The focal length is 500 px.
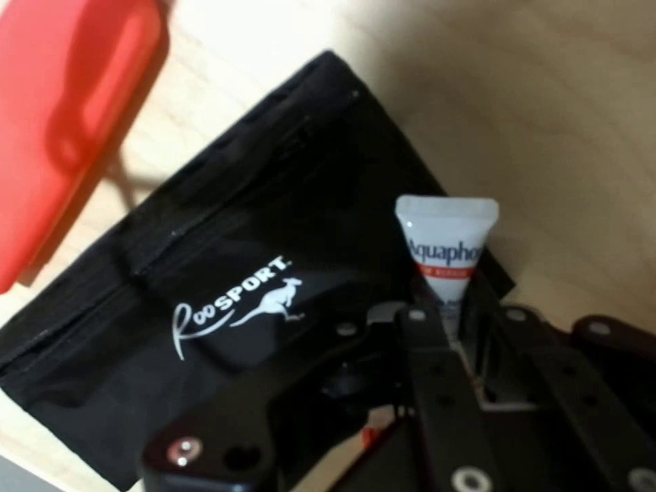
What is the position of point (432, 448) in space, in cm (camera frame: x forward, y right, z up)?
(7.4, 1.6, -3.0)

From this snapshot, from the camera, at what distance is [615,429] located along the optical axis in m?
0.078

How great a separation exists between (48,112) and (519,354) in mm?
144

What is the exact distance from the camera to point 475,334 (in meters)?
0.148

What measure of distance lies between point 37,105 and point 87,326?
0.071 m

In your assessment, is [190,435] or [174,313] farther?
[174,313]

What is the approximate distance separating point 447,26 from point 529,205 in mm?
63

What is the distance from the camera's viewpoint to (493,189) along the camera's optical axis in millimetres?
165

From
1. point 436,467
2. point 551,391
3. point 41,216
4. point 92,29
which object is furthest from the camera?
point 41,216

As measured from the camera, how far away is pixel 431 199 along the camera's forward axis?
0.145m

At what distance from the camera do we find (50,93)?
5.75 inches

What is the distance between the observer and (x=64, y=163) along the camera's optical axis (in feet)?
0.514

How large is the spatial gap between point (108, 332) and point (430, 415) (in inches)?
4.96

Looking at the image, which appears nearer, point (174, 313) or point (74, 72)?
point (74, 72)

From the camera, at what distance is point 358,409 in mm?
123

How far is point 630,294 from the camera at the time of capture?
0.577 ft

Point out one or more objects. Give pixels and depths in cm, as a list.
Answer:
- black pouch (231, 232): 15.9 cm
- red case (39, 130): 15.1 cm
- tube (448, 235): 14.1 cm

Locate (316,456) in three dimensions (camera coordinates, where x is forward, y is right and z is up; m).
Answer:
(0.112, -0.003, -0.047)
